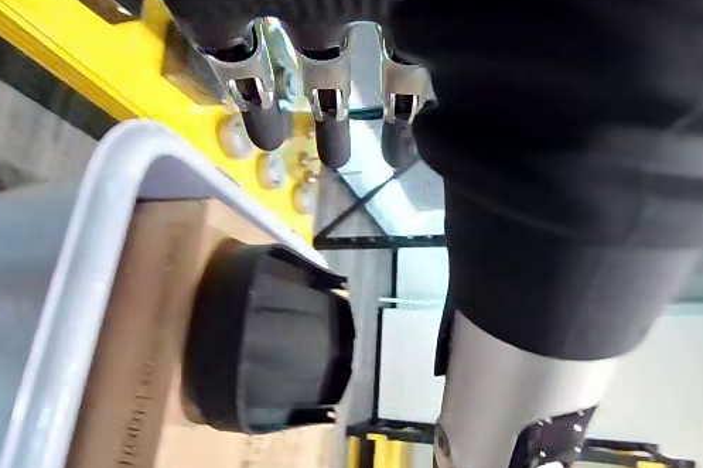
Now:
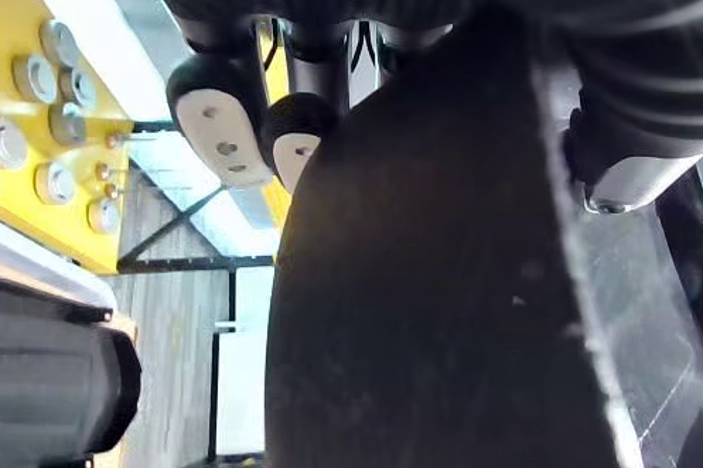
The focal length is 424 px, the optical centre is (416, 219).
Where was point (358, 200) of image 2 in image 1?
moved
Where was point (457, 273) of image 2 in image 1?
moved
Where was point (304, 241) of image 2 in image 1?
moved
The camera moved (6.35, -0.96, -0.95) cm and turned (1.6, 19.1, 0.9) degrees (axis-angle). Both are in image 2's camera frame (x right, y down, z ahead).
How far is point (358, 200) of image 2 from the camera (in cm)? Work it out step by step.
Same point in image 1: it moved, so can't triangulate
Depth ~ 7.4 cm
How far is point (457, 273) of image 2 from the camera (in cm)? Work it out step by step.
Same point in image 1: it moved, so can't triangulate
Depth ~ 6.4 cm
